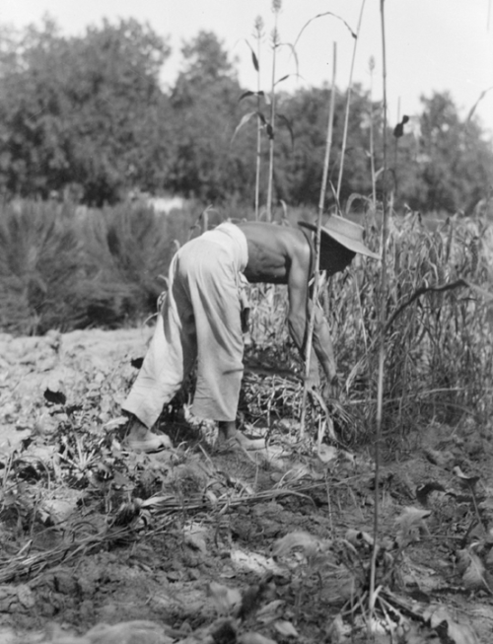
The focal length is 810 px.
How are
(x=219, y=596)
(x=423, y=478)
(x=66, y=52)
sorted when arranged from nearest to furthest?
(x=219, y=596), (x=423, y=478), (x=66, y=52)

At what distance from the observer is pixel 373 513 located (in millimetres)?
2932

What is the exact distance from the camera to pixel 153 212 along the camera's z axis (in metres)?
8.91

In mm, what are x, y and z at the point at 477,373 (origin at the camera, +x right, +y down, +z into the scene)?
(1187, 263, 4168)

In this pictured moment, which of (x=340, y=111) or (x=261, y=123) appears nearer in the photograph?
(x=261, y=123)

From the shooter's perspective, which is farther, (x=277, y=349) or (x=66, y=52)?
(x=66, y=52)

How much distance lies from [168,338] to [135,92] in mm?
25574

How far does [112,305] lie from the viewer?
8.09 meters

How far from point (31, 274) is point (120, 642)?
5850mm

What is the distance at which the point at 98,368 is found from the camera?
5.28 m

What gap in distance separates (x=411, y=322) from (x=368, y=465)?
807mm

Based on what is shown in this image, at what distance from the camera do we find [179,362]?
3.83m

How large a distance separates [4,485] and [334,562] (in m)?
1.32

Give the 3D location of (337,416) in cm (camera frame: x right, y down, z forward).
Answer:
(43, 44, 379)

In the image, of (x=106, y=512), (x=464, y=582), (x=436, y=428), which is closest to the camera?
(x=464, y=582)

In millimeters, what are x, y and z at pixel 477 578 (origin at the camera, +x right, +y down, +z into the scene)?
(636, 706, 2234)

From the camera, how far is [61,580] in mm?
2309

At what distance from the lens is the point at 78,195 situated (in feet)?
86.9

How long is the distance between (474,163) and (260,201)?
14.3m

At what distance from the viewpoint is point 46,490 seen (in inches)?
121

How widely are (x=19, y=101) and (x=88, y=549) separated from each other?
25255 millimetres

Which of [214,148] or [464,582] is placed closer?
[464,582]

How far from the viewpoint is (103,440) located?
334cm
